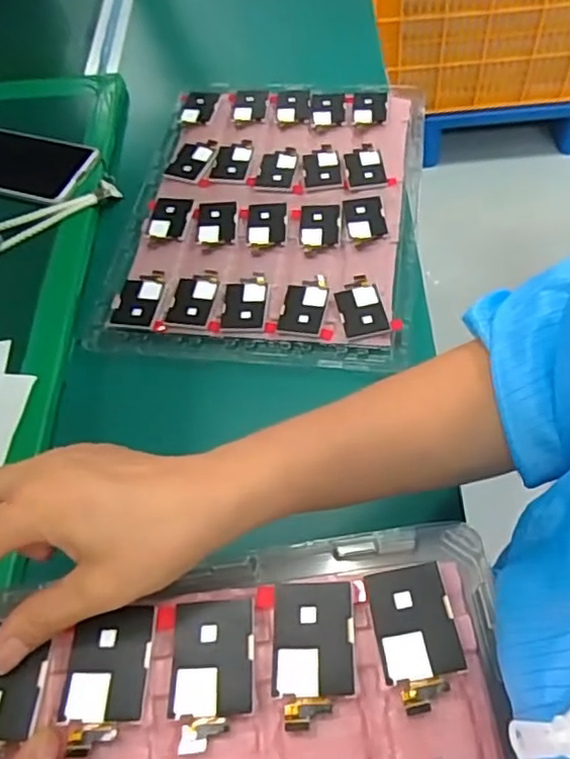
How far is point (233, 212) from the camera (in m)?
0.549
